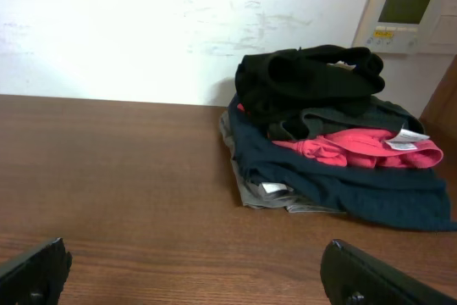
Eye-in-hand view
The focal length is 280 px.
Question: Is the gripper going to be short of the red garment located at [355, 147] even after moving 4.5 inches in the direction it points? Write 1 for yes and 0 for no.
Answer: 1

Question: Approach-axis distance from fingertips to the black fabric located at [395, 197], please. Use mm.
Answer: Close to 200 millimeters.

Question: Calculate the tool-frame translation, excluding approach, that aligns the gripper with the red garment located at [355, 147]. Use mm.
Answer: The in-plane displacement from the gripper axis to the red garment located at [355, 147] amounts to 202 millimeters to the right and 67 millimeters down.

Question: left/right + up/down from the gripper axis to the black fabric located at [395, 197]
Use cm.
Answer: Aligning the claw with the black fabric located at [395, 197] in the gripper's frame takes 23.6 centimeters to the right and 11.2 centimeters down.

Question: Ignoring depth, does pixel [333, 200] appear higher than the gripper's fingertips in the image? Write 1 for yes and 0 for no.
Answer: 1.

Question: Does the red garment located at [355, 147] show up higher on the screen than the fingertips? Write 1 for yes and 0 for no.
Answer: 1.

